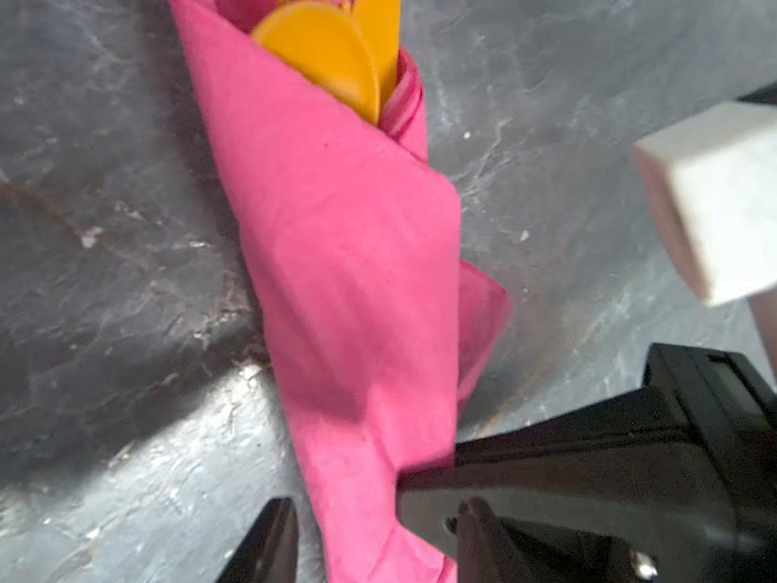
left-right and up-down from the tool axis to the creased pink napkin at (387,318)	Right: 0.4 centimetres; up: 2.7 centimetres.
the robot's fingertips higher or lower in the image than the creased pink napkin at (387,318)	Lower.
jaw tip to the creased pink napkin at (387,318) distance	4.2 centimetres.
